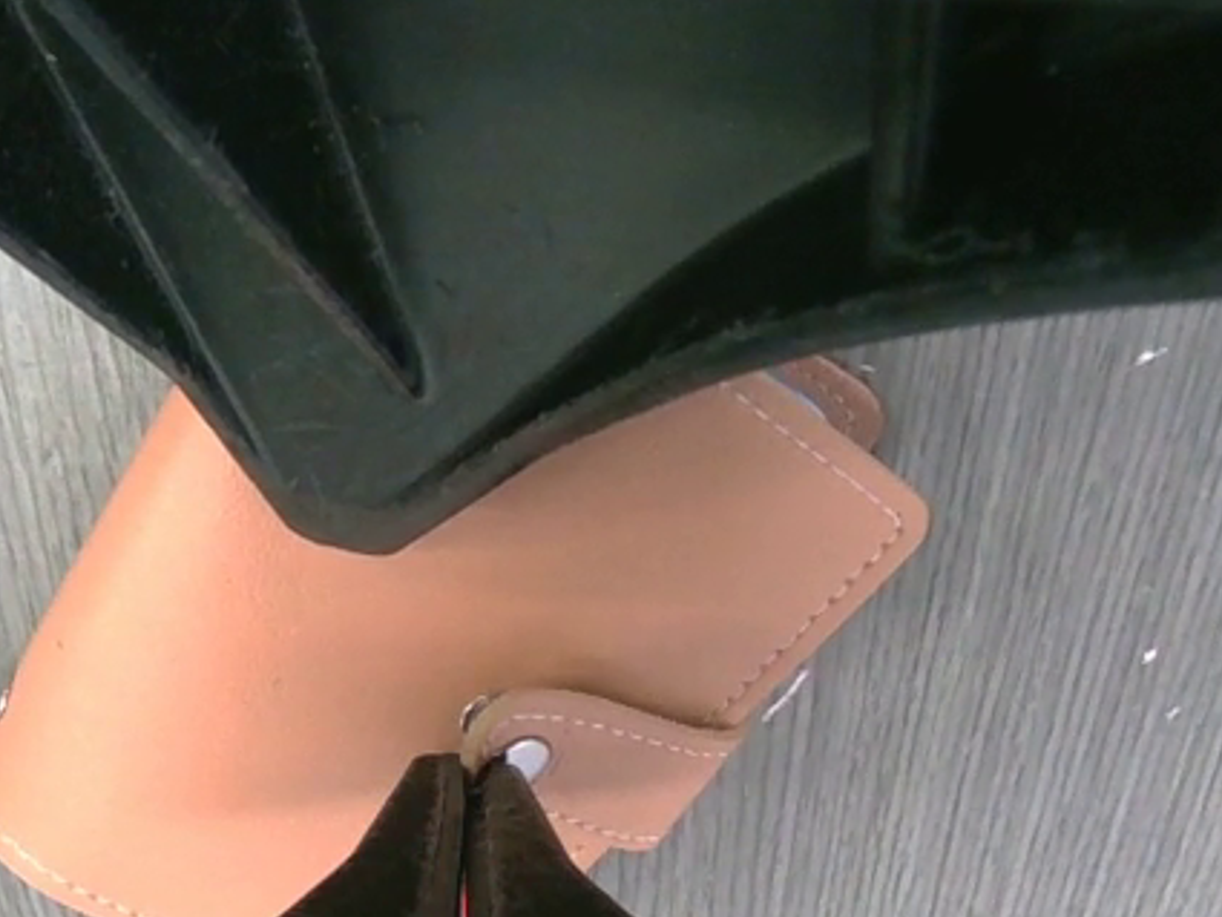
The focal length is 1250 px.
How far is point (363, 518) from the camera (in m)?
0.118
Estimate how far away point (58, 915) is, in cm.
18.8
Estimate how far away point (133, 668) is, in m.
0.145
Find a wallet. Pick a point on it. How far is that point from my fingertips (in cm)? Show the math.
Where the fingertips would meet: at (457, 779), depth: about 14.9 cm
Wallet: at (585, 628), depth: about 14.5 cm
Ahead = object depth - fingertip depth = 14.5 - 14.9 = -0.4 cm
Right of the fingertips: about 1.5 cm
Down from the fingertips: about -1.8 cm
Straight-line distance = sqrt(ahead^2 + right^2 + down^2) = sqrt((-0.4)^2 + 1.5^2 + (-1.8)^2) = 2.4 cm
